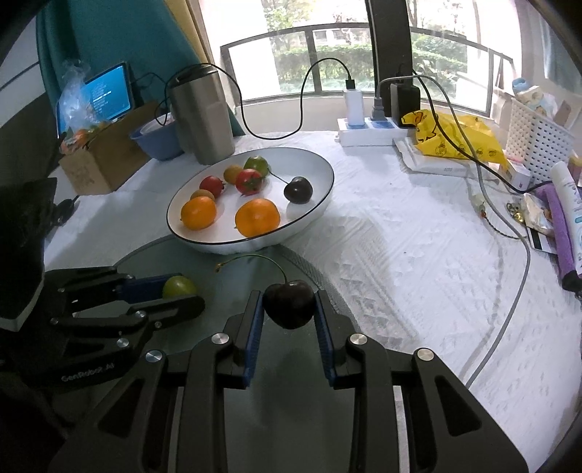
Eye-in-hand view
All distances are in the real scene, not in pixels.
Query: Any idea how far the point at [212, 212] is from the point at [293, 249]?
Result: Roughly 8.8 cm
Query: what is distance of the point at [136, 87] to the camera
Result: Roughly 39.6 cm
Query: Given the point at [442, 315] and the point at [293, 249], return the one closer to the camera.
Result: The point at [442, 315]
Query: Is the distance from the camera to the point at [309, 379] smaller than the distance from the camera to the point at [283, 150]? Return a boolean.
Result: True
